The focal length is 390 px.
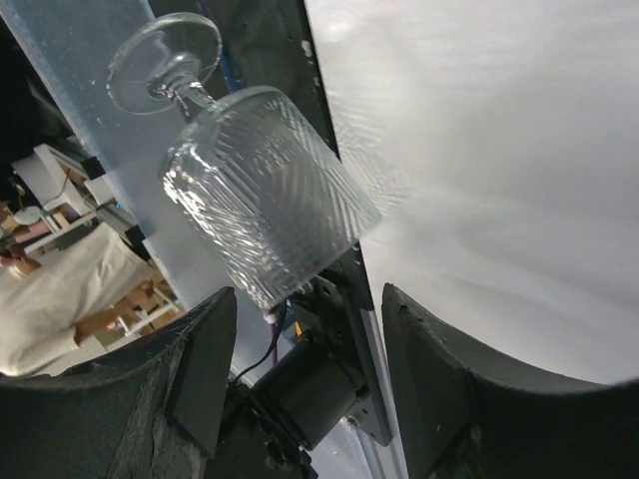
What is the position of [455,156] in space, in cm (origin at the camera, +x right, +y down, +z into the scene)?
(4.7, -3.0, 13.3)

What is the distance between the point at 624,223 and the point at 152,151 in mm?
360

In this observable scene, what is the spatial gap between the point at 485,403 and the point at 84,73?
45.1 centimetres

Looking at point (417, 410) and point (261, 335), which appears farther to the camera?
point (261, 335)

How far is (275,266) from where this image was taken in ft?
0.496

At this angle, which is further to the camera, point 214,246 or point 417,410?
point 214,246

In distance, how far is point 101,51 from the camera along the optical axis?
0.308 m

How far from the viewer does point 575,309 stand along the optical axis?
0.132 metres

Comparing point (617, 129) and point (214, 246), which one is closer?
point (617, 129)

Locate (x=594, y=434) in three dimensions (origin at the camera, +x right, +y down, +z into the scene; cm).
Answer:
(3.0, 2.1, 4.2)

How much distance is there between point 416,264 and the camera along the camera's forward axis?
182mm

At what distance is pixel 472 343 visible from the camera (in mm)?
93

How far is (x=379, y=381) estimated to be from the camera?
0.295 metres

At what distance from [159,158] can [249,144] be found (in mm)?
246

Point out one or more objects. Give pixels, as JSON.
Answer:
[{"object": "glass", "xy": [260, 190]}]

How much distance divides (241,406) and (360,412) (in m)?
0.136

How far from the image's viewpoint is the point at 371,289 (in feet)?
0.737

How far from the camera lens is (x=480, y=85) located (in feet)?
0.372
